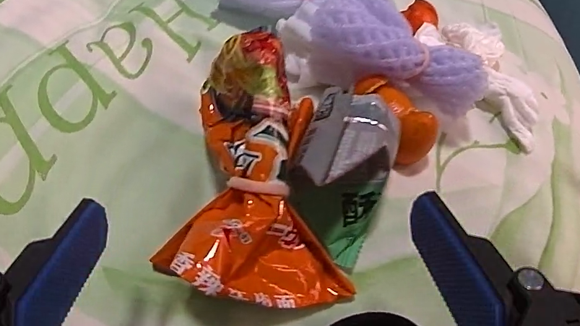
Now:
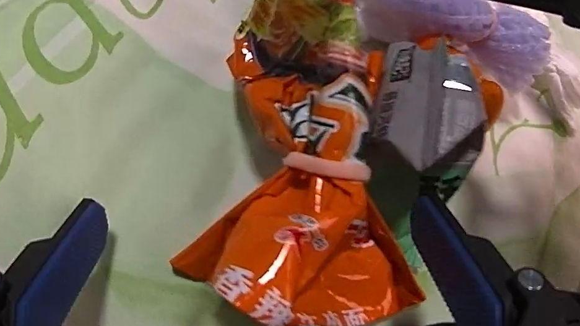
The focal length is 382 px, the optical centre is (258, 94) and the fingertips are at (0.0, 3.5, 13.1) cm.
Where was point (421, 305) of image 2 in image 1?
[352, 297]
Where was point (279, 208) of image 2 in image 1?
[221, 216]
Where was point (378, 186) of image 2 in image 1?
[302, 200]
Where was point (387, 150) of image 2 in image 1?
[302, 173]
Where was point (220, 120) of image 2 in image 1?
[192, 156]
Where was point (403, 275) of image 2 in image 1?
[332, 272]
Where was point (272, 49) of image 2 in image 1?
[227, 100]
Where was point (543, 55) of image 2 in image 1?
[478, 84]
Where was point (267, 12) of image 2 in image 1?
[220, 73]
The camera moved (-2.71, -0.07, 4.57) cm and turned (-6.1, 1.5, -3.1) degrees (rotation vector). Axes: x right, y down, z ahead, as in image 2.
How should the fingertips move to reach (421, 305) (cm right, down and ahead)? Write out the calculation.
Same point in image 1: (352, 297)
Lens distortion: too large to triangulate
Estimated depth ≈ 12.5 cm
Right of the camera ≈ 6.5 cm
Down from the camera ≈ 8.4 cm
From the fingertips = (right, down, depth) − fingertips = (6.5, 8.4, 12.5) − (0.0, 3.5, 13.1) = (6.5, 4.9, -0.6) cm
Would closing now pinch that exact spot? no
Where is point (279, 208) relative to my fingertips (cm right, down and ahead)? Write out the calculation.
Same point in image 1: (221, 216)
Lens distortion: small
Without the rotation = (221, 216) rotated by (6.1, -1.5, 3.1) degrees = (207, 170)
Disparity in x = 207 − 279 = -72 px
Pixels from centre = 207 − 258 = -51 px
Depth = (focal length × move right − pixels from centre × move ahead) / disparity = (382 × (-2.71) − (-51) × 4.57) / (-72) = (-1035.22 − (-233.07)) / (-72) = -802.15 / (-72) = 11.1 cm
Right of the camera ≈ 0.6 cm
Down from the camera ≈ 3.5 cm
From the fingertips = (right, down, depth) − fingertips = (0.6, 3.5, 11.1) − (0.0, 3.5, 13.1) = (0.6, 0.0, -2.0) cm
Would closing now pinch that exact spot? yes
